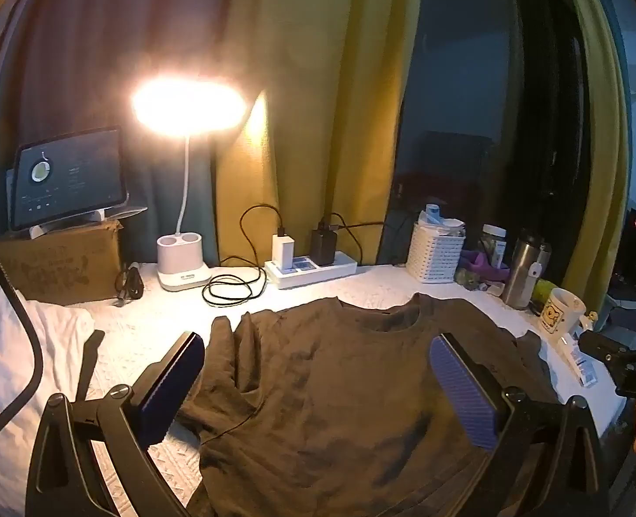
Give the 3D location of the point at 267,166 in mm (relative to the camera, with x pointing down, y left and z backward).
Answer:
(-159, 86, -440)

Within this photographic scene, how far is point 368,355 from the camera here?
351 millimetres

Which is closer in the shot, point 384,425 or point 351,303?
point 384,425

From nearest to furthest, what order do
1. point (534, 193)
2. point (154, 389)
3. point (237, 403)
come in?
point (154, 389)
point (237, 403)
point (534, 193)

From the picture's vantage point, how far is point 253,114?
38.6cm

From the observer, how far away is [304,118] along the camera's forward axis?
44.0cm

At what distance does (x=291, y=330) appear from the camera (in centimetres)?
38.2

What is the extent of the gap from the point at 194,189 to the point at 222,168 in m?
0.064

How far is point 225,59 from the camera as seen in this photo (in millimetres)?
331

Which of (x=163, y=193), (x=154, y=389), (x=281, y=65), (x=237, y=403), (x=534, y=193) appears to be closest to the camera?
(x=154, y=389)

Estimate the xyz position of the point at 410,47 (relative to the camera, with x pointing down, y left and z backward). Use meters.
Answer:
(-0.377, -0.165, -0.351)

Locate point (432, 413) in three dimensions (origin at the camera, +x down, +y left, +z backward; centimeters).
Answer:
(18.2, -13.4, -25.7)

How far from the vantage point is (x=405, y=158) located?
60.3 centimetres

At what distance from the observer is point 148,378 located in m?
0.069

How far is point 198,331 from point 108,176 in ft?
1.029

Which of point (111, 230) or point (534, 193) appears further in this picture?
point (534, 193)

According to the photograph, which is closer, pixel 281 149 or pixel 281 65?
pixel 281 65

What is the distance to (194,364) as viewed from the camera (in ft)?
0.302

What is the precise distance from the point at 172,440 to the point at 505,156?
3.772 feet

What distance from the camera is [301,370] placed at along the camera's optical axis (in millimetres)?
307

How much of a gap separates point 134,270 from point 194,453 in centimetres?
36.1

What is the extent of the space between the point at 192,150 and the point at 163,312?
27.6cm

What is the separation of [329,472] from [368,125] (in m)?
0.533
